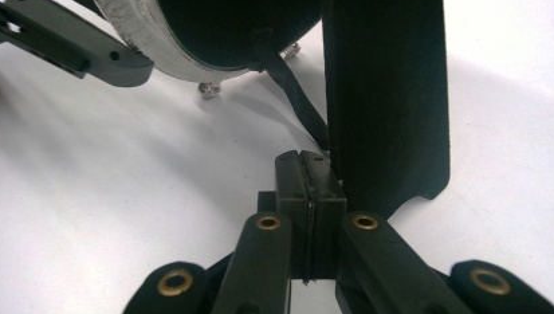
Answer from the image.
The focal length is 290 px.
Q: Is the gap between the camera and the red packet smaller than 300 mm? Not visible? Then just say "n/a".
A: n/a
Q: Find a thin strap. Give the pixel, then the depth in millimeters. Not visible? Then just say "n/a".
A: [295, 97], 140 mm
